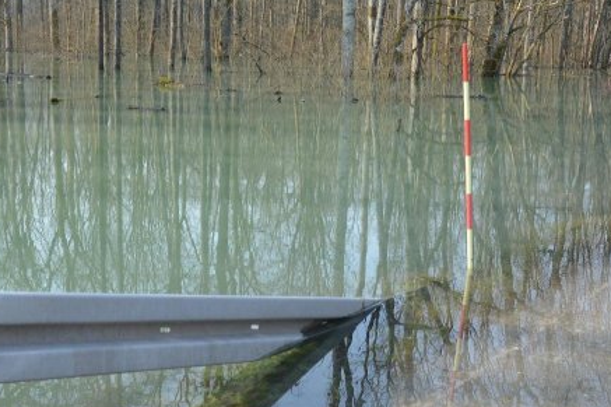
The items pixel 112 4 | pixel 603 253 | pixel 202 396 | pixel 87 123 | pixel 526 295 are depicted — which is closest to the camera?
pixel 202 396

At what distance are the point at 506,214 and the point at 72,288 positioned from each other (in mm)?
5094

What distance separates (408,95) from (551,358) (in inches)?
752

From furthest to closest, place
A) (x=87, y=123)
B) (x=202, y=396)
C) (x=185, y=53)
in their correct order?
(x=185, y=53), (x=87, y=123), (x=202, y=396)

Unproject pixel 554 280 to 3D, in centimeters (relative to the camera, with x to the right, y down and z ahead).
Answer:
(198, 61, 762)

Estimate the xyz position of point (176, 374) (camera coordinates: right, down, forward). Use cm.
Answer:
(-73, 97, 541)

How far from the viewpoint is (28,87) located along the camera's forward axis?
24.6 metres

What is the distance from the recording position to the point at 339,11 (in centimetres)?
4444

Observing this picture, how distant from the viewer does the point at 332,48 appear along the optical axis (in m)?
33.3

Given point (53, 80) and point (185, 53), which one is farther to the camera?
point (185, 53)

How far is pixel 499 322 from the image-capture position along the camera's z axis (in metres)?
6.48

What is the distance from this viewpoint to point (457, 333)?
6.21 metres

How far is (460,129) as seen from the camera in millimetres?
17646

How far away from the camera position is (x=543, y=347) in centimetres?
592

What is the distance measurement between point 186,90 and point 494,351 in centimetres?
1952

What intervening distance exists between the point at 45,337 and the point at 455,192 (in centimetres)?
785

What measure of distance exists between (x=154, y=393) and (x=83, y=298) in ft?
3.92

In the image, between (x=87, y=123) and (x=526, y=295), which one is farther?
(x=87, y=123)

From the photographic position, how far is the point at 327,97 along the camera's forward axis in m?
23.4

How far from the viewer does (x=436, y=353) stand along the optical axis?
5.80 m

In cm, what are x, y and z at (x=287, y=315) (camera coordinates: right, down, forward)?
(-11, 65, 555)

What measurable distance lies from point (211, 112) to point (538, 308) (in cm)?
1314

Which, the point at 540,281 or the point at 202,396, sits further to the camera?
the point at 540,281
